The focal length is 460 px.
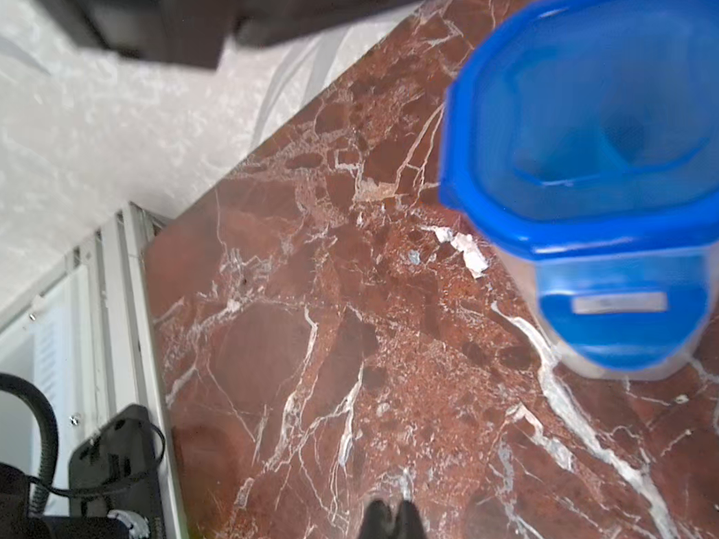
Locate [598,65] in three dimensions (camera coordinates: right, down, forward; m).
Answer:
(0.066, -0.053, 0.123)

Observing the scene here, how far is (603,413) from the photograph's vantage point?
21.3cm

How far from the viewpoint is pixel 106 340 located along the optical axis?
0.42 metres

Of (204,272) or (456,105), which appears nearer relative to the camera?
(456,105)

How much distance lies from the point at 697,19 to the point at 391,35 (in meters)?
0.33

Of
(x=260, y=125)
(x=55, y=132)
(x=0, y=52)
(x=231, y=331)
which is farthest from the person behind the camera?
(x=260, y=125)

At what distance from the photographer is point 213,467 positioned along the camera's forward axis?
31.0cm

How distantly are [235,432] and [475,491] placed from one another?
16.3 cm

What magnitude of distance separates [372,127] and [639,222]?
29.5 cm

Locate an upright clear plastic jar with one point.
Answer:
(628, 332)

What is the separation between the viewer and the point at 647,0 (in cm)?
11.8

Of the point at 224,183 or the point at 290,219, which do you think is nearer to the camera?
the point at 290,219

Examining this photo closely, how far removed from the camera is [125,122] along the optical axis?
17.49 inches

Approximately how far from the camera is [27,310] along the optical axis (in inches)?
19.71

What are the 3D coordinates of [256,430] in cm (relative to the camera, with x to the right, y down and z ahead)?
(-6.5, 9.6, 30.5)

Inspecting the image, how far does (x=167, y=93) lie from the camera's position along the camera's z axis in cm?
44.1

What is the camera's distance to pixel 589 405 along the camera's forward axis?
217 mm

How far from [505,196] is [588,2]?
62 millimetres
